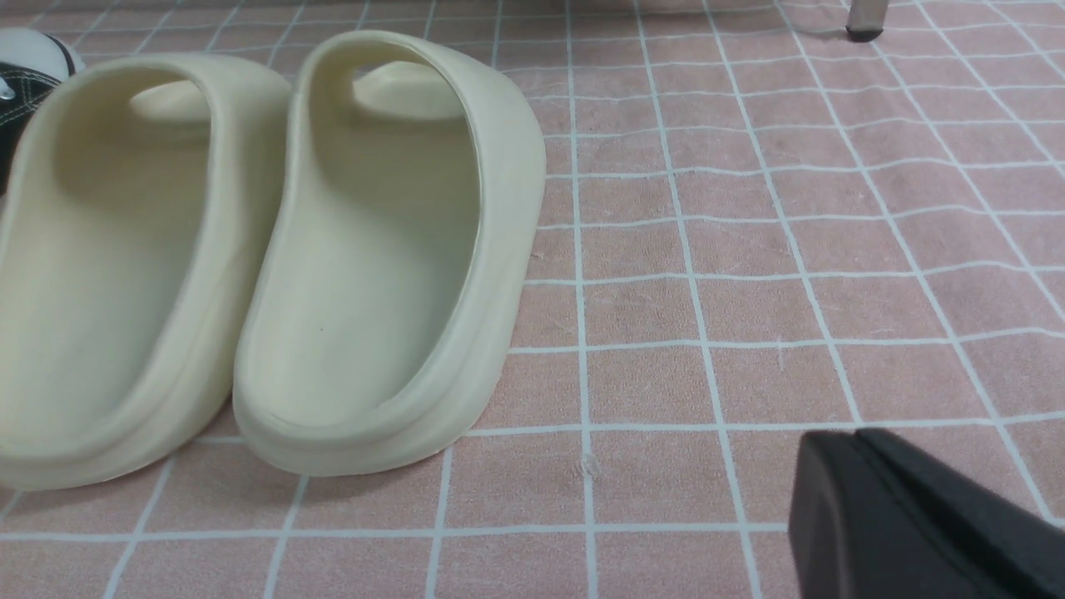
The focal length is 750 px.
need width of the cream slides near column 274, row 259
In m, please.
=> approximately 0.099 metres
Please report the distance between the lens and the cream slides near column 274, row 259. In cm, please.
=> approximately 28.8 centimetres
